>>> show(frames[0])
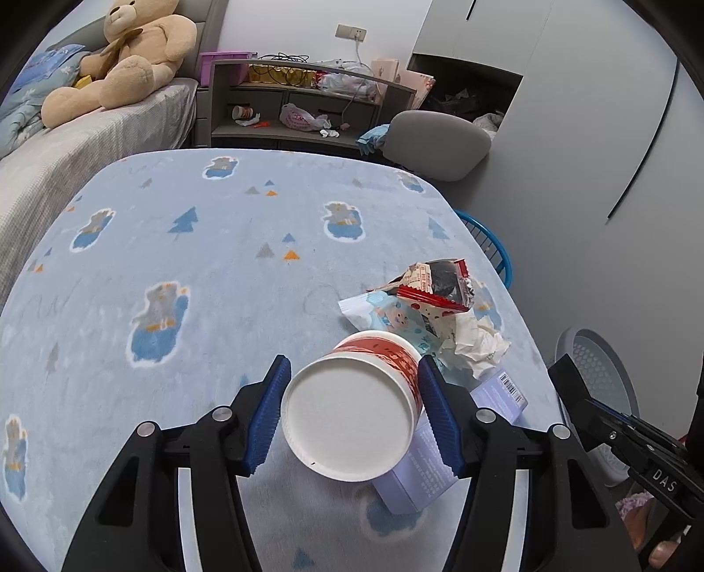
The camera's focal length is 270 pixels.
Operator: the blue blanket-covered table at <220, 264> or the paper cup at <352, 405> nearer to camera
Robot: The paper cup
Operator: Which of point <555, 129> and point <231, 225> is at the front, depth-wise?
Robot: Point <231, 225>
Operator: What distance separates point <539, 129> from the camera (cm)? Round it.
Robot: ~53cm
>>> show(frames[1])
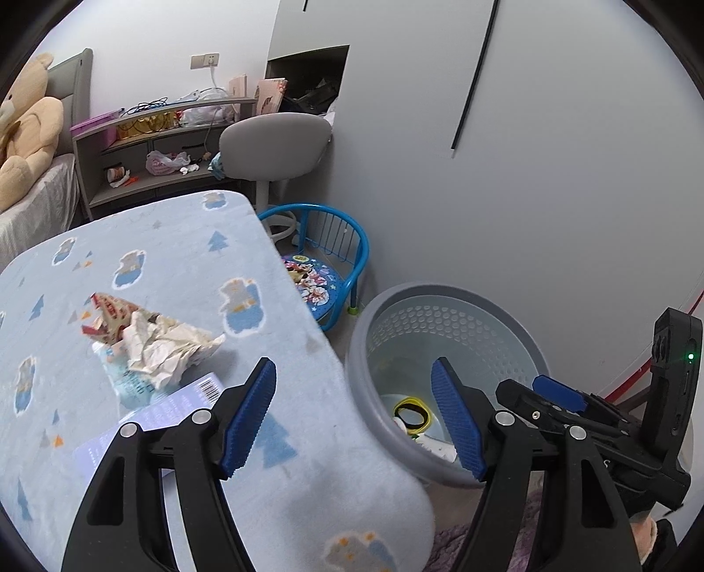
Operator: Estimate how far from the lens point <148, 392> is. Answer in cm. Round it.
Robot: ~17cm
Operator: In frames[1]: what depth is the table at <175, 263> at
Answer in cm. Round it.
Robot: ~32cm
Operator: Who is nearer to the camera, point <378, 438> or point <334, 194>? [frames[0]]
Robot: Point <378, 438>
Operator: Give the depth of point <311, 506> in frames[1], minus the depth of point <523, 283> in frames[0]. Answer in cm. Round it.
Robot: -51cm
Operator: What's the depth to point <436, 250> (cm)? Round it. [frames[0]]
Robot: ~35cm
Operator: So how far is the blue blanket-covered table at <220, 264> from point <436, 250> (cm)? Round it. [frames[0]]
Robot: ~27cm
